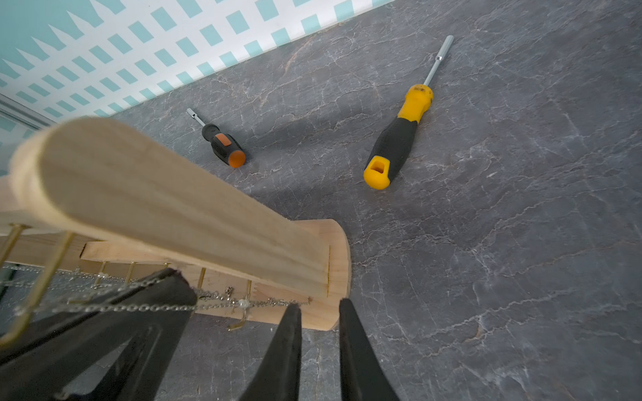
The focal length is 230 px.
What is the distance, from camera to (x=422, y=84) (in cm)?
23.7

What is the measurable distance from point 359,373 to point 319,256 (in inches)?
5.26

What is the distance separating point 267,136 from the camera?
318 millimetres

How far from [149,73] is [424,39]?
21.74 inches

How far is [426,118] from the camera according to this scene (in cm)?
24.2

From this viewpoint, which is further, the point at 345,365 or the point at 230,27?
the point at 230,27

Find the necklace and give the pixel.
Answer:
(145, 308)

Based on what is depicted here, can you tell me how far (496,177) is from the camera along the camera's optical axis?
0.649 feet

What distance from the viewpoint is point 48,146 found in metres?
0.048

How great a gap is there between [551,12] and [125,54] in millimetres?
686

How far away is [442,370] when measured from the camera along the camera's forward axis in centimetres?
16.5

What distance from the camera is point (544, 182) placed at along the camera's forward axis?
184 mm

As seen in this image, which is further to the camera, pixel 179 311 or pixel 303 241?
pixel 303 241

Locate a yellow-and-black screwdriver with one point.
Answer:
[395,139]

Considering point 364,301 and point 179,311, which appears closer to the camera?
point 179,311

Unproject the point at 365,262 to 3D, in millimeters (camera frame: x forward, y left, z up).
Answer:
(210, -40, -52)

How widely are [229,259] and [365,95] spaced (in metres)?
0.250

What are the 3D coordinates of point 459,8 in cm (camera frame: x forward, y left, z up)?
(28.4, -17.5, 22.7)

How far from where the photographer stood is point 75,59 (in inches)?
18.28
